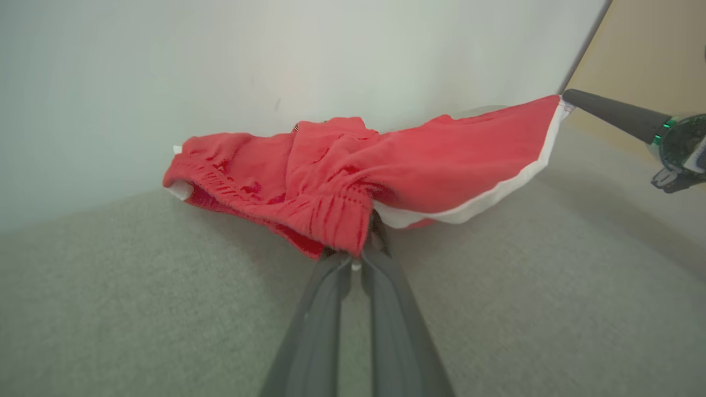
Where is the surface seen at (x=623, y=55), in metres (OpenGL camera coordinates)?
(0.932, 0.539, -0.856)

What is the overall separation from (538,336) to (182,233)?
0.780 feet

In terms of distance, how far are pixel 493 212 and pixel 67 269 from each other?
0.317m

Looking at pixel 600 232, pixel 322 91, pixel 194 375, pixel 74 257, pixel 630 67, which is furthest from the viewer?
pixel 630 67

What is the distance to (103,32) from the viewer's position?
0.795ft

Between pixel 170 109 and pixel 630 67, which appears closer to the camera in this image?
pixel 170 109

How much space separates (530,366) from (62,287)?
26.2cm

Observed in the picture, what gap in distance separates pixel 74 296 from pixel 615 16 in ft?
4.651

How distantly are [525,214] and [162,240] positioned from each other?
11.86 inches

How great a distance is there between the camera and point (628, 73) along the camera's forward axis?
86.4cm

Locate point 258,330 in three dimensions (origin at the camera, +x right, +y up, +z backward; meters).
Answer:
(-0.048, -0.061, -0.135)

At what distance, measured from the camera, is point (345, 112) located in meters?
0.479

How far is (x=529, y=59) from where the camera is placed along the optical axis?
761mm

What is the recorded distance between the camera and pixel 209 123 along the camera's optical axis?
349mm

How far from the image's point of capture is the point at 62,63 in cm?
23.5

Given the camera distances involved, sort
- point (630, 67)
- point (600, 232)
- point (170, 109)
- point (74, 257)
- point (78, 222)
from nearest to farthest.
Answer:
point (74, 257)
point (78, 222)
point (600, 232)
point (170, 109)
point (630, 67)

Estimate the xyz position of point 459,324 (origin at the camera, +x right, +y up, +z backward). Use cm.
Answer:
(6.2, -6.6, -15.4)

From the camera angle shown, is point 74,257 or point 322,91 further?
point 322,91

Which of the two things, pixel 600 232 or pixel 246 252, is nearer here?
pixel 246 252

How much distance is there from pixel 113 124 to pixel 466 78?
27.03 inches

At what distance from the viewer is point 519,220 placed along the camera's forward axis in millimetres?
243

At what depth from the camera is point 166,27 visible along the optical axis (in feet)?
0.887

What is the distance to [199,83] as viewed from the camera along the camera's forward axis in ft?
1.044
